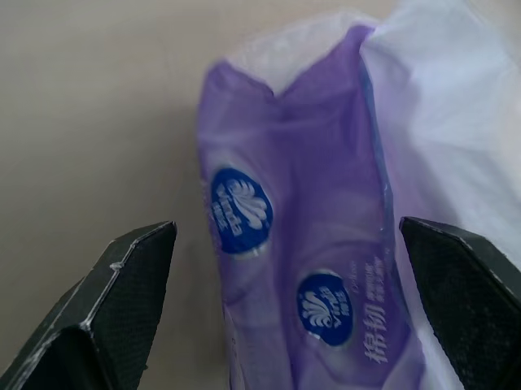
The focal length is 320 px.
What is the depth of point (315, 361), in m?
0.09
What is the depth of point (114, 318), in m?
0.06
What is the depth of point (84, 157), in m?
0.12
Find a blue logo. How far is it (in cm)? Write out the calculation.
Position in the image: (241, 207)
Endpoints: (230, 168), (252, 250)
Span in the image = √((252 - 230)² + (250 - 168)²) = 85 px
Physical span ≈ 2.5 cm
Depth = focal length · physical span / span in the image = 320 · 2.5 / 85 = 9.4 cm
